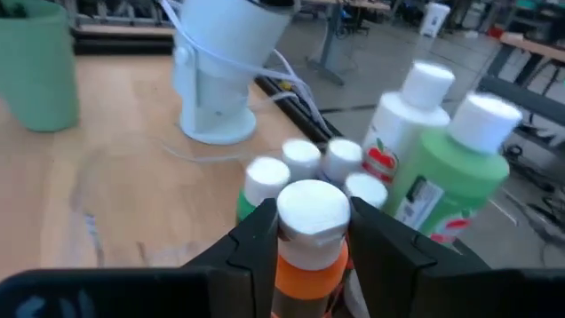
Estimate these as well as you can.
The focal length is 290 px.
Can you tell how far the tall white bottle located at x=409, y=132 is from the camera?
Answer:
0.196 metres, roughly.
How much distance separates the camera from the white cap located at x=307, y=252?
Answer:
It's about 0.099 metres away.
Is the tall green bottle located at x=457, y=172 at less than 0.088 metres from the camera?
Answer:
no
